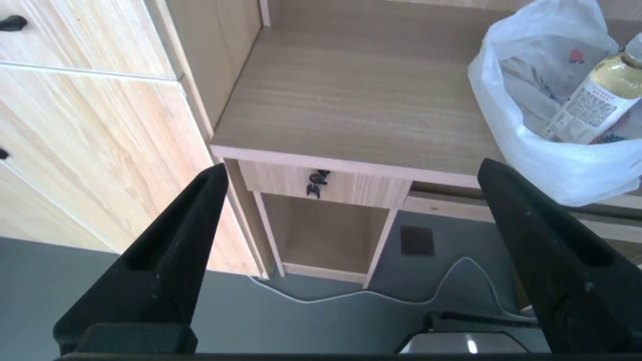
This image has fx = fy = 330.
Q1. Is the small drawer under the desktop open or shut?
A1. Shut

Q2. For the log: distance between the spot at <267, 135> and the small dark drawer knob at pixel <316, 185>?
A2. 11 cm

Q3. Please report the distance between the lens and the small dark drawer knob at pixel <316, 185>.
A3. 53 cm

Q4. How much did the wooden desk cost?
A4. The photo doesn't show what the desk cost, so I can't tell.

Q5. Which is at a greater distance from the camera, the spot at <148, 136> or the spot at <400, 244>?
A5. the spot at <400, 244>

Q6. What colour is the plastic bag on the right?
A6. White

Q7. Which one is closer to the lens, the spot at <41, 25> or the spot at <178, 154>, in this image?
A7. the spot at <41, 25>

